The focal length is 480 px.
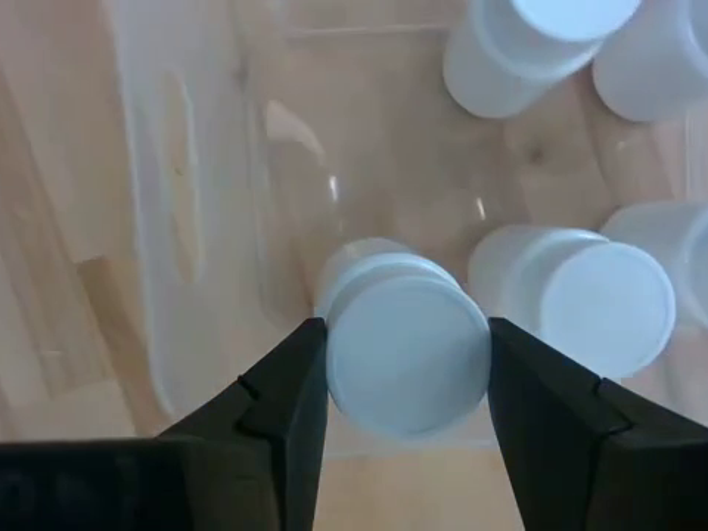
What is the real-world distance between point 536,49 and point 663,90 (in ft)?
0.22

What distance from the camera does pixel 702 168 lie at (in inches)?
7.43

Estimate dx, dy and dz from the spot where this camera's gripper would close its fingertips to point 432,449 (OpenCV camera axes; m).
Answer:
(0.019, 0.061, 0.095)

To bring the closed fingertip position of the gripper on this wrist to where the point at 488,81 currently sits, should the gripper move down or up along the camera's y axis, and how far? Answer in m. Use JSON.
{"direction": "up", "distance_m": 0.076}

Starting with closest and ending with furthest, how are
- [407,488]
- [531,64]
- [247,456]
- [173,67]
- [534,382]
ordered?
[247,456]
[534,382]
[531,64]
[173,67]
[407,488]

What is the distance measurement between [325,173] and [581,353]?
0.11m

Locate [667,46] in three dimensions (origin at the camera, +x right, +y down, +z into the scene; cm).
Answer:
(9.4, -6.6, 13.9)

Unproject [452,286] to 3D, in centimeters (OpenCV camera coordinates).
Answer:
(2.0, 0.4, 9.6)

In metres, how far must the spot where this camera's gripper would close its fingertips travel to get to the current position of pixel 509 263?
0.05

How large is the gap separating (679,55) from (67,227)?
22.2 centimetres

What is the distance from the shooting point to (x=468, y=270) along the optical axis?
0.622 feet

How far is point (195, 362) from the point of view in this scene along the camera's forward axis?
0.20 metres

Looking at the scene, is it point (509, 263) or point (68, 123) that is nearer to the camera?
point (509, 263)

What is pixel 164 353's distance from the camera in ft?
0.66

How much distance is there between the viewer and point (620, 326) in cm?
12.0

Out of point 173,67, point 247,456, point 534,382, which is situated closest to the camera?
point 247,456

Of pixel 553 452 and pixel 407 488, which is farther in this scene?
pixel 407 488

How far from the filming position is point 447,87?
0.18m

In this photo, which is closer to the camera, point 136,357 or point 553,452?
point 553,452

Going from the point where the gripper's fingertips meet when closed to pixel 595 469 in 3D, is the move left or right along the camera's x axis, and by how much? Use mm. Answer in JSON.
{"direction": "right", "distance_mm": 18}

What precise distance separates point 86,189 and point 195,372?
0.278 feet

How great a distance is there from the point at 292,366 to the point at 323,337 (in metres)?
0.02

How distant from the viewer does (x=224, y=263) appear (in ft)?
0.64

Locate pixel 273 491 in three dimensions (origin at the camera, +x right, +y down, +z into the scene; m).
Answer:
(-0.011, 0.030, 0.064)

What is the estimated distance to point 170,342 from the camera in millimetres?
201

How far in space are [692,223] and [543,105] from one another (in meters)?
0.07

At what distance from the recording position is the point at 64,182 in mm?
190
